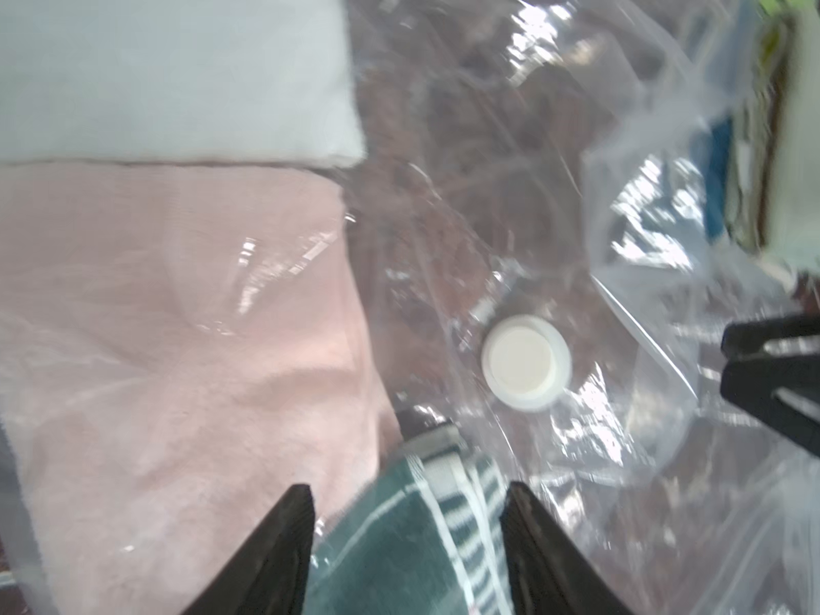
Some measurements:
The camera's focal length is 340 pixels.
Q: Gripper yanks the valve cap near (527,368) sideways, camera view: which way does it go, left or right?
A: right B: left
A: B
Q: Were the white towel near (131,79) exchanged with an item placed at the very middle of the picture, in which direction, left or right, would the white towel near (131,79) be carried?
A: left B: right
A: B
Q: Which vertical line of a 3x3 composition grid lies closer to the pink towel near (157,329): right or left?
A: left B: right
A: A
